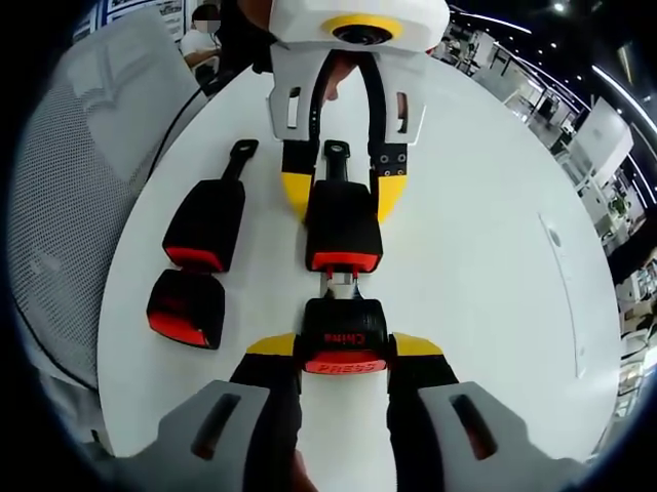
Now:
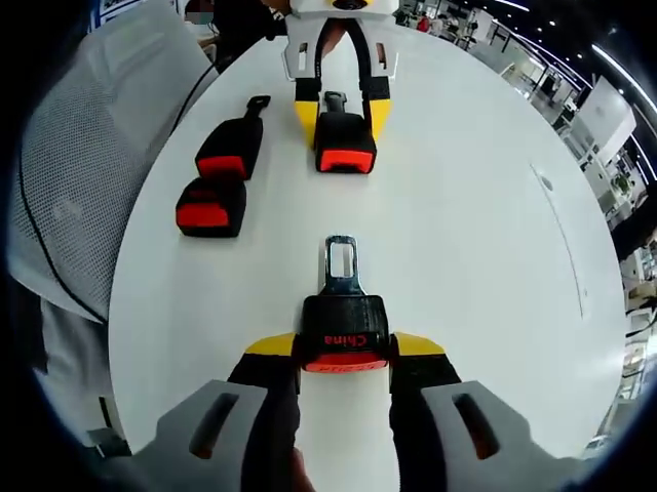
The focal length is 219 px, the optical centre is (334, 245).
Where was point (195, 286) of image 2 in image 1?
[180, 391]
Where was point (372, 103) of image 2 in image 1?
[381, 180]
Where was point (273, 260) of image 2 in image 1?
hidden
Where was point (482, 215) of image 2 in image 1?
[491, 298]
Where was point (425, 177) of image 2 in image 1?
[434, 260]
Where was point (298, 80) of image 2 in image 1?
[286, 142]
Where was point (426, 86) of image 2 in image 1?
[435, 127]
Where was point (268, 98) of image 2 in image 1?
[255, 145]
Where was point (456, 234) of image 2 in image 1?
[461, 330]
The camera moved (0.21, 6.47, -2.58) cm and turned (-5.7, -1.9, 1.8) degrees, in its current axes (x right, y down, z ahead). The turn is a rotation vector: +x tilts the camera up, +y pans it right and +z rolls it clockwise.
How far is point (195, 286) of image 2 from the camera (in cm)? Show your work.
Same point in image 1: (180, 391)
Lens distortion: too large to triangulate
Depth by eye ≈ 13.7 cm
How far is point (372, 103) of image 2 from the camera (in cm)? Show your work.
Same point in image 1: (381, 180)
Lens distortion: too large to triangulate
Depth by eye ≈ 16.7 cm
